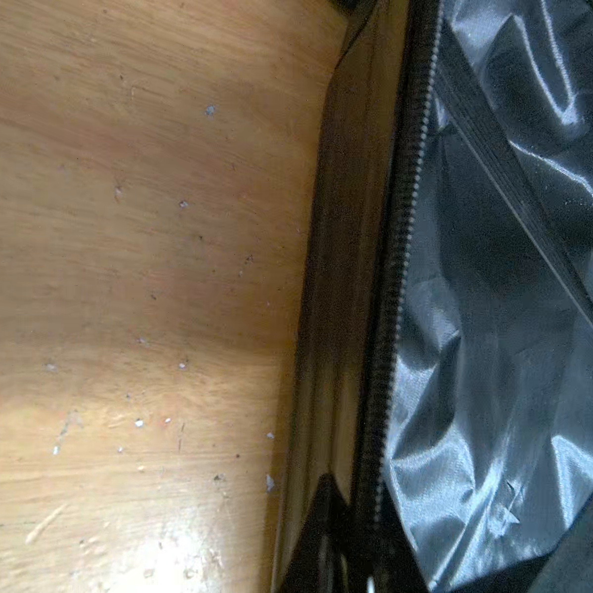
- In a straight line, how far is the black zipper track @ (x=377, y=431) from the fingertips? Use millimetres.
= 35
